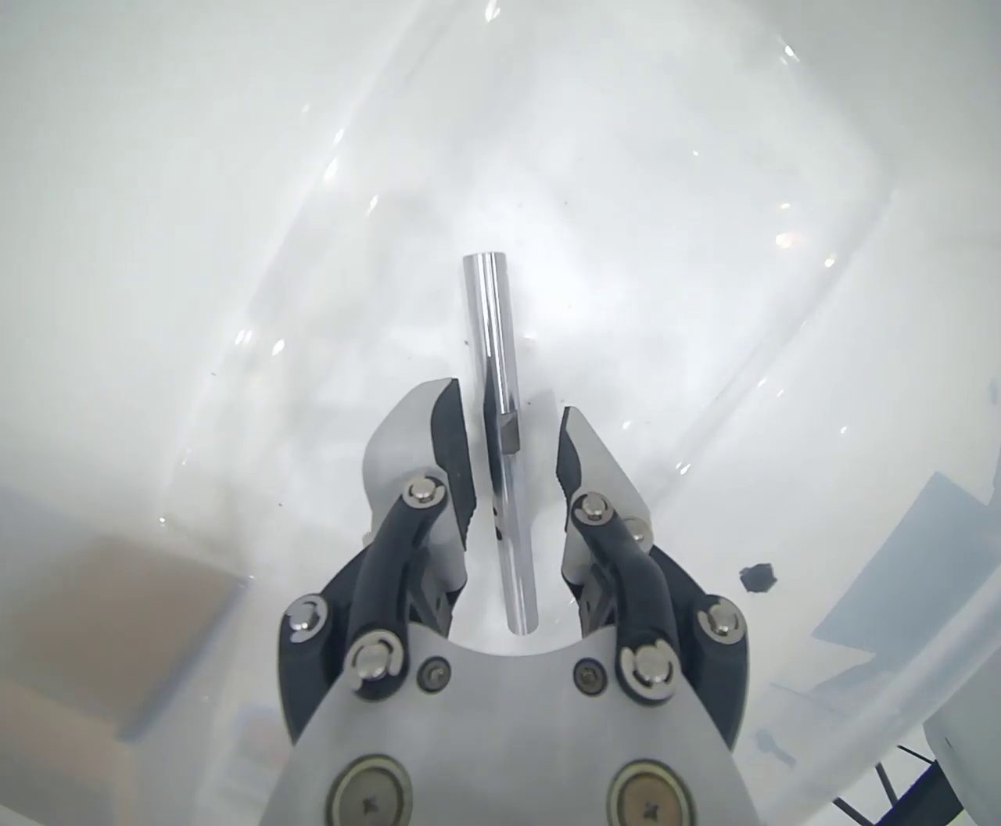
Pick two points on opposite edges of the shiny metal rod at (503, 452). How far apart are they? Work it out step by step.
True size: about 15.3 cm
Edges: (483, 252), (523, 634)
Size in pixels = sqrt((523 - 483)^2 + (634 - 252)^2) = 384 px
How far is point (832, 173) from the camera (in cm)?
12.8
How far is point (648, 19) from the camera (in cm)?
11.0
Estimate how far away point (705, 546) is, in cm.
17.8
